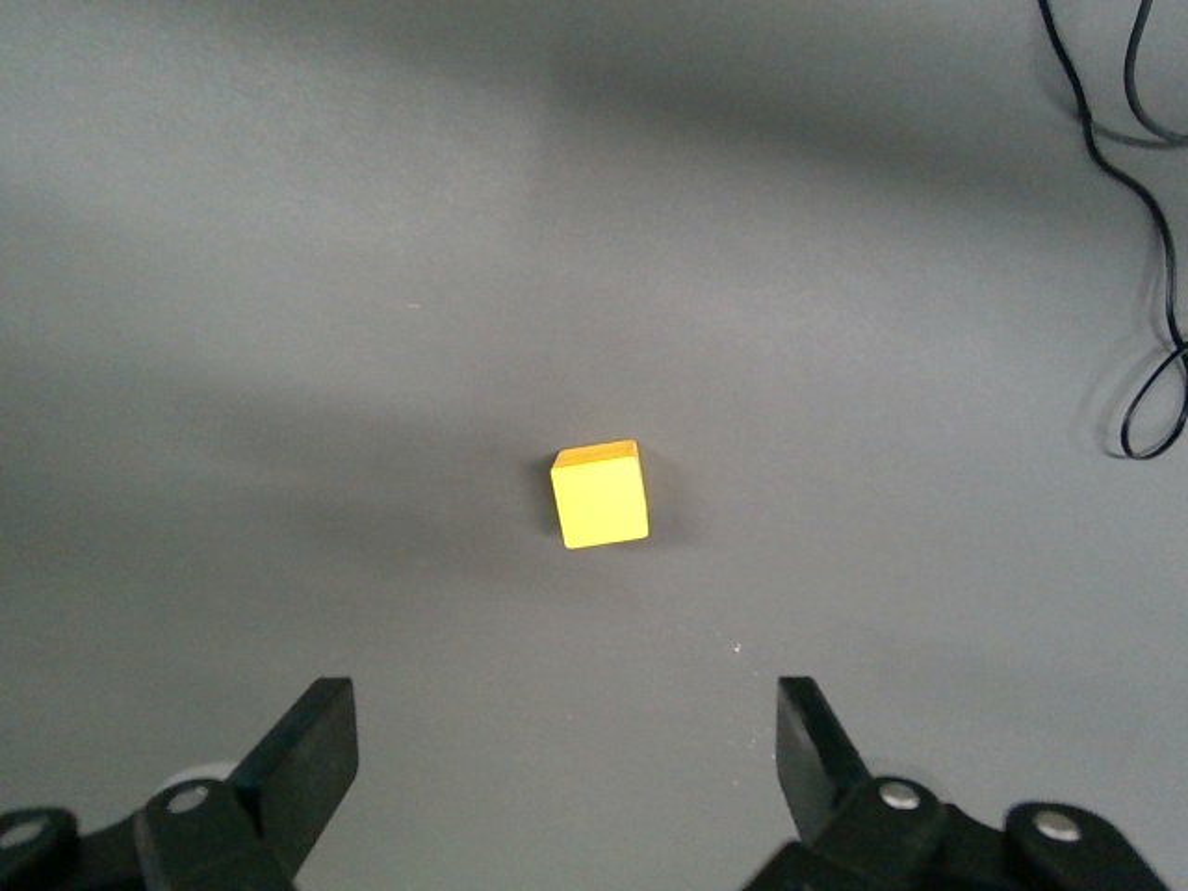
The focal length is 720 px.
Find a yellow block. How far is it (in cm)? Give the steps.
Pixel: (596, 477)
Edges: (557, 501), (643, 487)
Span in pixels = √((643 - 557)² + (501 - 487)²) = 87 px
True span ≈ 5.0 cm
Depth = focal length · true span / span in pixels = 720 · 5.0 / 87 = 41.4 cm
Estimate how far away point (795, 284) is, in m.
0.437
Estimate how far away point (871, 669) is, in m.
0.490
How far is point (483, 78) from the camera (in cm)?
41.8
